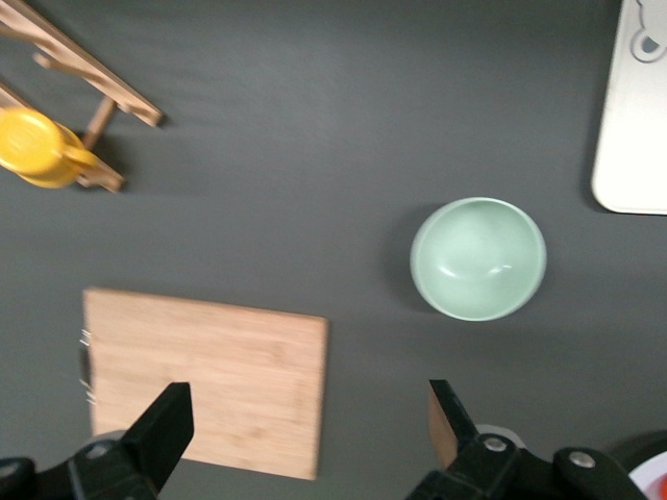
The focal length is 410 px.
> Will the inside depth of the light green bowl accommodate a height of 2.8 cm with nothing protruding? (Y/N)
Y
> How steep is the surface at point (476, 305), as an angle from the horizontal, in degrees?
59°
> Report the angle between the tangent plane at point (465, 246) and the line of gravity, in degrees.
88°
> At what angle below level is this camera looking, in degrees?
76°
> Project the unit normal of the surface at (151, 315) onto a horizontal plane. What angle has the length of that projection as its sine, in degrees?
1°
